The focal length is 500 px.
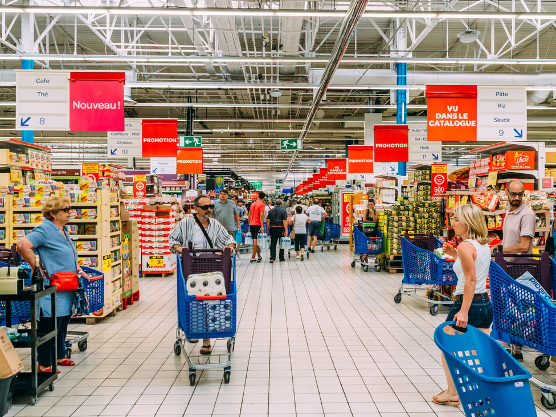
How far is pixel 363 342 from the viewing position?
5588mm

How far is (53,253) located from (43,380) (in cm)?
106

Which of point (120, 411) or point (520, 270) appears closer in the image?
point (120, 411)

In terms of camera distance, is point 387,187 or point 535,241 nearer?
point 535,241

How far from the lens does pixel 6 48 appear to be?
51.3 feet

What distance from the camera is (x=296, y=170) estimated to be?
1938 inches

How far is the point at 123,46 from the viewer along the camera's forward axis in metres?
11.9

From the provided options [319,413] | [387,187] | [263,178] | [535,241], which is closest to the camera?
[319,413]

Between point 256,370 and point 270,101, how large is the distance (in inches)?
659

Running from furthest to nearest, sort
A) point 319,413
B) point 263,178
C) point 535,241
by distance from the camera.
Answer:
point 263,178 > point 535,241 > point 319,413

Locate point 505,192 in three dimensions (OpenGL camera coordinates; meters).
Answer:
(3.19, 0.23, -6.81)

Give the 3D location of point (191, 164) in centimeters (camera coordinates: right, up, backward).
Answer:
(-274, 139, -1604)

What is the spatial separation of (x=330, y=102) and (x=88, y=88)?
12853mm

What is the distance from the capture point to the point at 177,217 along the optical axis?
41.5ft

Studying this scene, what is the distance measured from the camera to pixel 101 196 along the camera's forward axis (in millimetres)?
6786

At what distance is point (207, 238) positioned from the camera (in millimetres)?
5365

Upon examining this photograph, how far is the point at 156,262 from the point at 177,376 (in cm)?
643

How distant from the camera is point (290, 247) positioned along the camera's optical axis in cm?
1527

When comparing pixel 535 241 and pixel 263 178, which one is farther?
pixel 263 178

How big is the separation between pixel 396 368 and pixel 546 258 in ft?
5.58

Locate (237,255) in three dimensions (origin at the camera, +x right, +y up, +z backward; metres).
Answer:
(-1.21, -1.43, -15.24)

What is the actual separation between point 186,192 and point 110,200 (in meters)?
10.0

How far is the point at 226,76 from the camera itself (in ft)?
51.7
